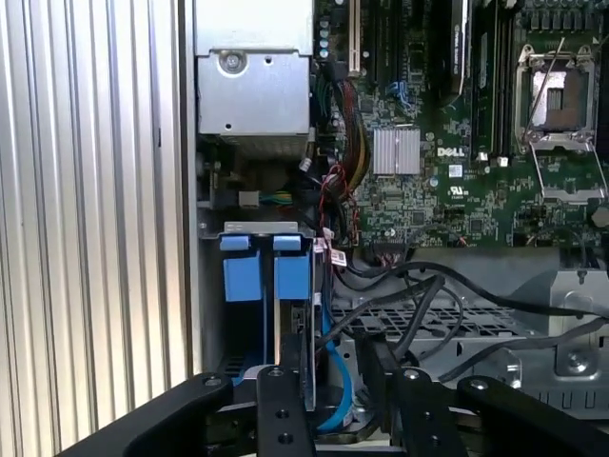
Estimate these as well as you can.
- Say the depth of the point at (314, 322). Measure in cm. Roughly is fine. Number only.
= 27
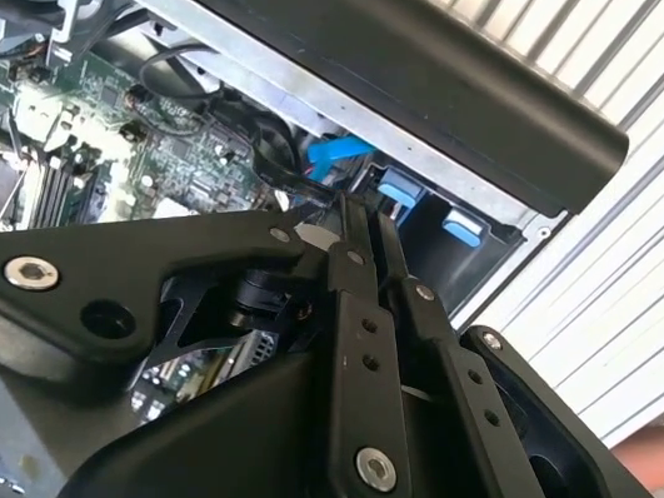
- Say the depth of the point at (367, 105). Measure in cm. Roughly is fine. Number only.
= 17
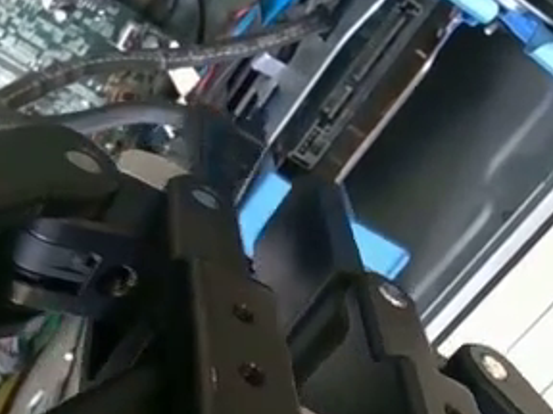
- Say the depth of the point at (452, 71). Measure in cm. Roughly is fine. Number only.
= 30
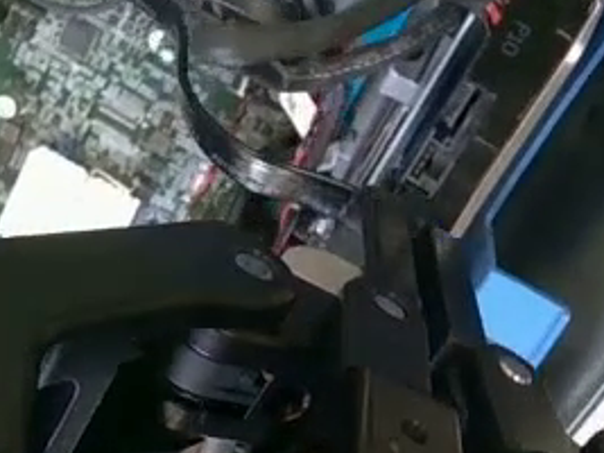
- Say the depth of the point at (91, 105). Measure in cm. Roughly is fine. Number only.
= 34
